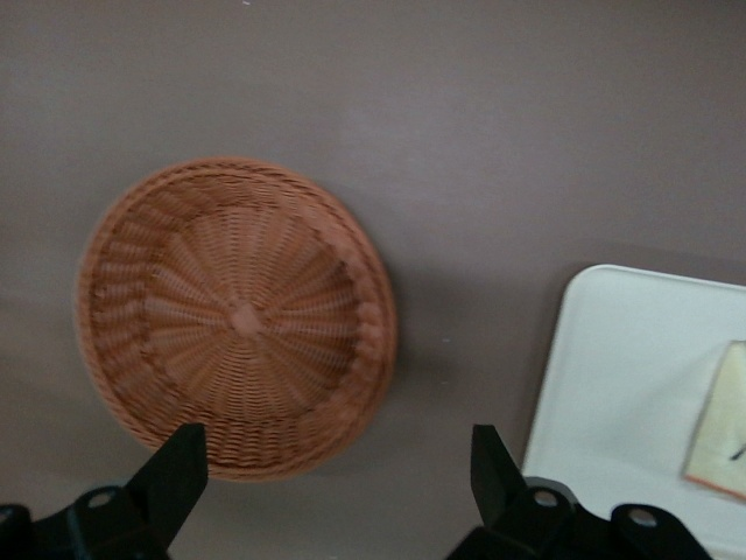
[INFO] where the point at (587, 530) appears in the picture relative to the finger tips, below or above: below
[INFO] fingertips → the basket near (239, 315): 301 millimetres
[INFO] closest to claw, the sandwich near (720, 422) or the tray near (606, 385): the tray
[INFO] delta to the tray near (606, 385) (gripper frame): 231 millimetres to the right, then 84 millimetres down, then 249 millimetres forward
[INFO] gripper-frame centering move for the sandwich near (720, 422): 335 millimetres to the right, then 117 millimetres down
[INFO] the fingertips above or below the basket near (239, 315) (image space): below
